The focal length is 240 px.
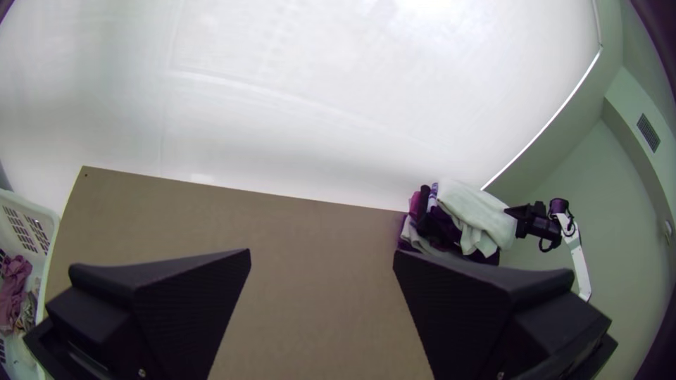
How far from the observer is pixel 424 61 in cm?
44.4

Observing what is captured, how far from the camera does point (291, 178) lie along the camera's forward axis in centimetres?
66.9

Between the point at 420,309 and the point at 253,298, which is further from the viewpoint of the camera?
the point at 253,298

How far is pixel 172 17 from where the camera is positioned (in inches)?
10.23

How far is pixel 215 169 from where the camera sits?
1.858 ft

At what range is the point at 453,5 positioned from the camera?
12.72 inches

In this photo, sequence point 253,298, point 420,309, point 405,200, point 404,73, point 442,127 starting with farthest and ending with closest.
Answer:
point 405,200
point 442,127
point 404,73
point 253,298
point 420,309

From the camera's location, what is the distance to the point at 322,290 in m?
0.485

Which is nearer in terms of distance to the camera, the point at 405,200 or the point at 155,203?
the point at 155,203

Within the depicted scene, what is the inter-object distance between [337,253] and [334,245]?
0.021m

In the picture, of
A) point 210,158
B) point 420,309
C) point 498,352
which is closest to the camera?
point 498,352

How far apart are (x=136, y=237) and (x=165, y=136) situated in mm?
228

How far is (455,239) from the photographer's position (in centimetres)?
59.0

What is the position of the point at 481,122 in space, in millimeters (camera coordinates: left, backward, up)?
(-517, -635, 234)

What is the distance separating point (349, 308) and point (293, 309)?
129 millimetres

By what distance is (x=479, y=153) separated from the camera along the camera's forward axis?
769mm

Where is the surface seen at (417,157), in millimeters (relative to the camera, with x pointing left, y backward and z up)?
(-304, -714, 115)

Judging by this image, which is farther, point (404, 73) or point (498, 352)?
point (404, 73)

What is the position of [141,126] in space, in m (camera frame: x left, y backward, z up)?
(0.384, -0.401, 0.146)

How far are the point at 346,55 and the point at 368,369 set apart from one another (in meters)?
0.634

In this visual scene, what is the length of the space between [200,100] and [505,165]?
1195 millimetres

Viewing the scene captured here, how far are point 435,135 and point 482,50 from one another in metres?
0.297

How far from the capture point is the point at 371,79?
468 mm
